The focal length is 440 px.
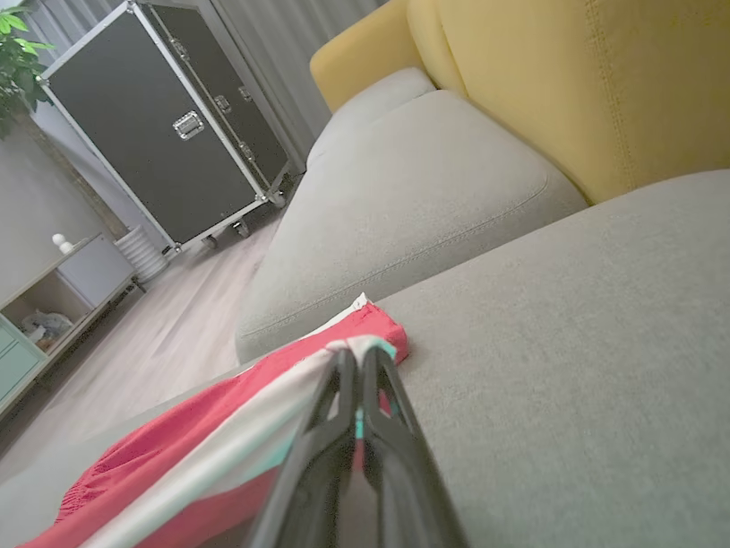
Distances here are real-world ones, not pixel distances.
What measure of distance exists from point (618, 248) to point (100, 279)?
120.09 inches

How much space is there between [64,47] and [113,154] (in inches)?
60.28

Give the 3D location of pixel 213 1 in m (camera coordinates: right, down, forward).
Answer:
(-1.068, -1.910, 3.289)

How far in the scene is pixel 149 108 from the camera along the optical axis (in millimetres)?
2497

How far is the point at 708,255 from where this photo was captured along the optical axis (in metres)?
0.29

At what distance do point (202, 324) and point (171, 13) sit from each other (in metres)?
1.89

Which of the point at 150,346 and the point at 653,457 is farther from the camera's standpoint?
the point at 150,346

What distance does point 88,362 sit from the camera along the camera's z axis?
2360mm

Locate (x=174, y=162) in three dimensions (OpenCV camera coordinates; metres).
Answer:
(-1.108, -0.640, 2.624)

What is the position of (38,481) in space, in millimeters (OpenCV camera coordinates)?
(-407, 256, 505)

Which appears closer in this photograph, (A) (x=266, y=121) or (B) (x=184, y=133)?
(B) (x=184, y=133)

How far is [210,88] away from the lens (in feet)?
8.80

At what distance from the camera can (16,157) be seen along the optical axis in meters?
3.04

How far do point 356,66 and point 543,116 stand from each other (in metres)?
2.22

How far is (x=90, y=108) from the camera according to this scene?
2.49 m

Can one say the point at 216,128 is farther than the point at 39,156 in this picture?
No

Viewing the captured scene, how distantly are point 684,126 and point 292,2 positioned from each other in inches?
133.98

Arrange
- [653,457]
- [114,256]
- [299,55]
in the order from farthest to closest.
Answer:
1. [299,55]
2. [114,256]
3. [653,457]

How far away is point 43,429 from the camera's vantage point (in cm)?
186.7

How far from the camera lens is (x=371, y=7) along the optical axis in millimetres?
3296

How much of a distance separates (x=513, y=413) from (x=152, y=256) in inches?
139.86

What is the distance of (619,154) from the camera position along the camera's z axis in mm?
520

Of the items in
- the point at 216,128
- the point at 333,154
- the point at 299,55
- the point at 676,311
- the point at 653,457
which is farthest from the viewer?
the point at 299,55
